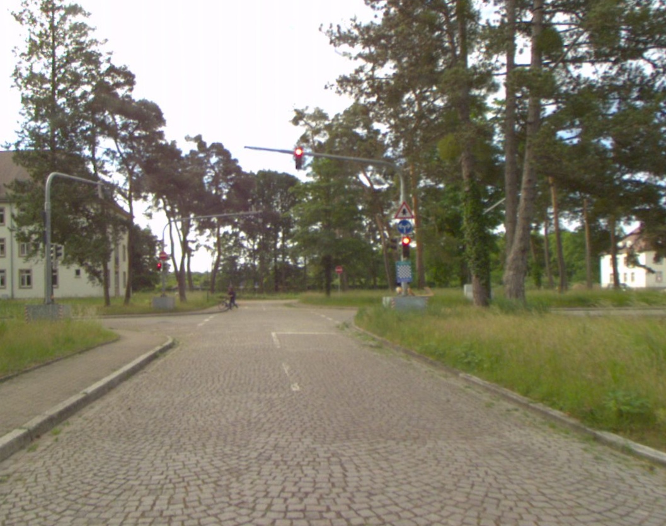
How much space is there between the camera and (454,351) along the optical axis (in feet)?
41.1

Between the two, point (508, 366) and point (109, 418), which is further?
point (508, 366)

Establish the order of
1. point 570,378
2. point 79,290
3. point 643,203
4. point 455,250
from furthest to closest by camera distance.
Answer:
point 79,290, point 455,250, point 643,203, point 570,378

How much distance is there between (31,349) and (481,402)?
30.7 ft

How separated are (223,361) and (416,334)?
5324mm

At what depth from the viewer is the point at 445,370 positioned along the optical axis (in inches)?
455

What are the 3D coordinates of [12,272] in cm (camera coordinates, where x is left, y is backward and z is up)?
(3590, -5893, -100)

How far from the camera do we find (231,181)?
66831mm

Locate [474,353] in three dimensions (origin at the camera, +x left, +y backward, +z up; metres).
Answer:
(-2.55, -11.30, -1.73)

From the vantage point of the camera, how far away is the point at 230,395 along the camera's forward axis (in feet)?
29.3

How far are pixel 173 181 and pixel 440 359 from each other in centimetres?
3442

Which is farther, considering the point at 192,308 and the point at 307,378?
the point at 192,308

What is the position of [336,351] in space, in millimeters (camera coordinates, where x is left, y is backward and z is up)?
(31, -14754, -2288)

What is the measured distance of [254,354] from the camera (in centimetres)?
1390

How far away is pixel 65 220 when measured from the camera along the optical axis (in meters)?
33.6

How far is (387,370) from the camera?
39.0ft

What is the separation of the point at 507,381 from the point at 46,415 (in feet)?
22.1

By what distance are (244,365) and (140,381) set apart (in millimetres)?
2230

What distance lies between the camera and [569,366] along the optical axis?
8300 mm

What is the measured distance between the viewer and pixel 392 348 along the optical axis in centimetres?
1568

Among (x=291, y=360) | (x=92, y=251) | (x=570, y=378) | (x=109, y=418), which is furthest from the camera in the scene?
(x=92, y=251)

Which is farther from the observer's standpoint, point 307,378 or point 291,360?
point 291,360

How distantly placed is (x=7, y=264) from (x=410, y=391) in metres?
62.1
